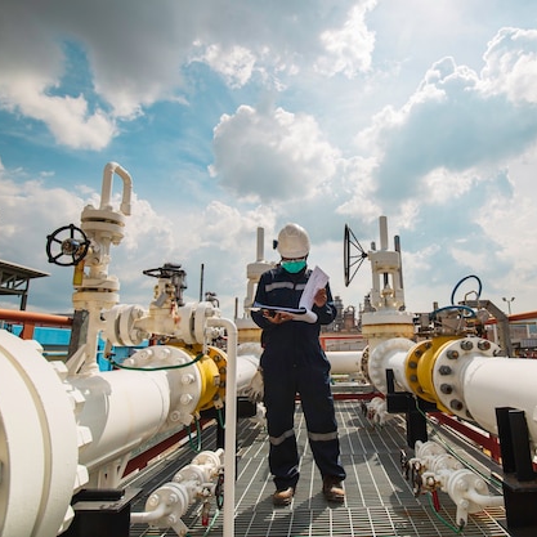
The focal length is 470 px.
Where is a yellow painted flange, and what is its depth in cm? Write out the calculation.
Position in the image: (425, 368)
Edge pixels: (424, 399), (426, 340)
Apparent size = sqrt((426 - 424)^2 + (399 - 340)^2) = 59 px
Actual size: about 41.5 cm
Distance from the camera = focal length * actual size / apparent size = 470 * 41.5 / 59 = 330.6 cm
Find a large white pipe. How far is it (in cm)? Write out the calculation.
Position in the image: (120, 415)
Edge pixels: (86, 466), (148, 371)
Apparent size = sqrt((148 - 86)^2 + (466 - 371)^2) = 113 px
Actual size: about 52.5 cm
Distance from the camera = focal length * actual size / apparent size = 470 * 52.5 / 113 = 218.4 cm
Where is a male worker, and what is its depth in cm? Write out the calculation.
Position in the image: (298, 371)
Edge pixels: (287, 224), (290, 502)
Apparent size = sqrt((290 - 287)^2 + (502 - 224)^2) = 278 px
Actual size: about 171.1 cm
Distance from the camera = focal length * actual size / apparent size = 470 * 171.1 / 278 = 289.3 cm
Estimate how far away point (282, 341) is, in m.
2.918
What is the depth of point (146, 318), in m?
2.532
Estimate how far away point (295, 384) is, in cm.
291.8
